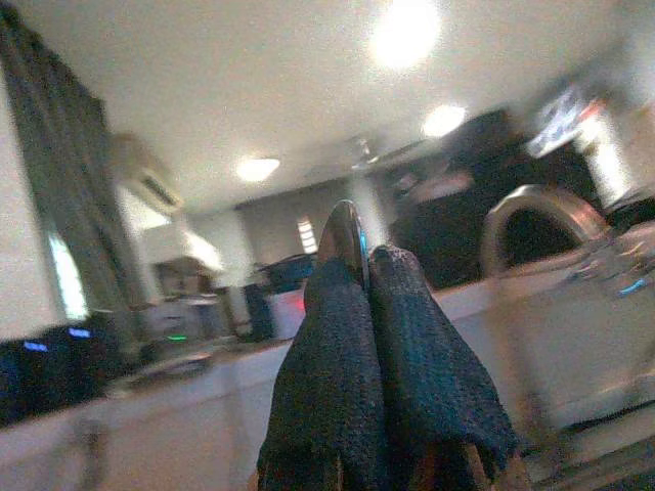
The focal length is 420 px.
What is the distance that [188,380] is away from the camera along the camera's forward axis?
1.579 ft

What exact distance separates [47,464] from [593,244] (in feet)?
1.967

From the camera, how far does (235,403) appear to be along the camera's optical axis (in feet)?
1.597

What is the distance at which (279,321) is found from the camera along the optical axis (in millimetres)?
567

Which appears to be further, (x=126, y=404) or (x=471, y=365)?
(x=126, y=404)

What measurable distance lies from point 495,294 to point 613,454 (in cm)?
21.9

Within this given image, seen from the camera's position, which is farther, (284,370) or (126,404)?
(126,404)

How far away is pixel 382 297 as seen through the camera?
0.076 m

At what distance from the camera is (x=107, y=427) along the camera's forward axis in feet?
1.529

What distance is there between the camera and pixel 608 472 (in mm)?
452

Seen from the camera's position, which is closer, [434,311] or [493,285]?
[434,311]

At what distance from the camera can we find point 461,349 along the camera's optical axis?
0.223 ft

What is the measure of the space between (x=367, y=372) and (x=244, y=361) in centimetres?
46.1

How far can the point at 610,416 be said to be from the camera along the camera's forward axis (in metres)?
0.536

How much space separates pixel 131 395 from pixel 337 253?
47.7 centimetres

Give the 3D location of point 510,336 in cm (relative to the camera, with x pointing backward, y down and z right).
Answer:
(-50.9, 11.0, 22.1)

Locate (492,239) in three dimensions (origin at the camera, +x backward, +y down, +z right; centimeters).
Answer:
(-47.7, -0.8, 18.6)
